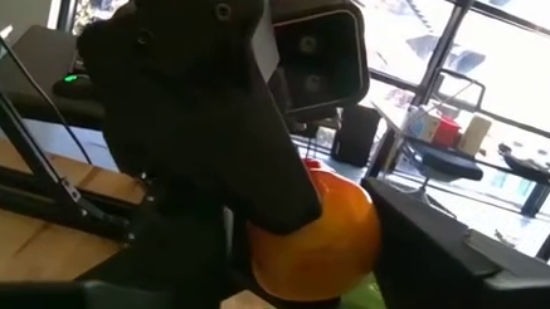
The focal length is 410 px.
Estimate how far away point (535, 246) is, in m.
3.15
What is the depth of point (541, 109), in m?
3.61
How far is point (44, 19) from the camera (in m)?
3.17
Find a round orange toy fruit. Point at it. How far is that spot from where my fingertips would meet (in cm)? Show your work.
Where the fingertips would meet: pixel (303, 192), depth: about 10.9 cm
Round orange toy fruit: pixel (312, 263), depth: about 8.6 cm
Forward = object depth - fingertip depth = 8.6 - 10.9 = -2.3 cm
Right of the fingertips: about 0.0 cm
Down from the fingertips: about 1.1 cm
Distance = sqrt(forward^2 + right^2 + down^2) = sqrt((-2.3)^2 + 0.0^2 + 1.1^2) = 2.5 cm
